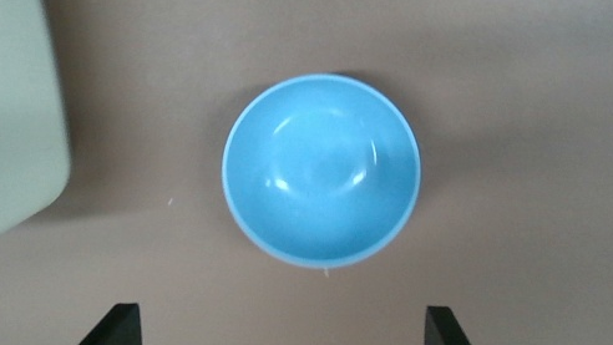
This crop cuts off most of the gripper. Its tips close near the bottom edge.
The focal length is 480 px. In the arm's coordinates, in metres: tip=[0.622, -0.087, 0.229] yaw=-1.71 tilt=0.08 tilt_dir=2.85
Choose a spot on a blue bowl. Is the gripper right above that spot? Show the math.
Blue bowl: pixel (322, 156)
Spot straight below the gripper: (302, 189)
Gap right in the image ≈ 0.015 m
Gap up in the image ≈ 0.024 m
Image right, in the arm's axes = (cos(yaw), sin(yaw)) = (cos(-1.71), sin(-1.71)) = (-0.139, -0.990)
Image up, in the arm's axes = (-sin(yaw), cos(yaw)) = (0.990, -0.139)
Move = gap right * image right + gap up * image up = 0.015 * (-0.139, -0.990) + 0.024 * (0.990, -0.139) = (0.022, -0.018) m
New position = tip + move = (0.622, -0.087) + (0.022, -0.018) = (0.644, -0.105) m
Length of the move = sqrt(0.022^2 + (-0.018)^2) = 0.028 m
Lined up (within 0.02 m)? 0.028 >= 0.02, so no
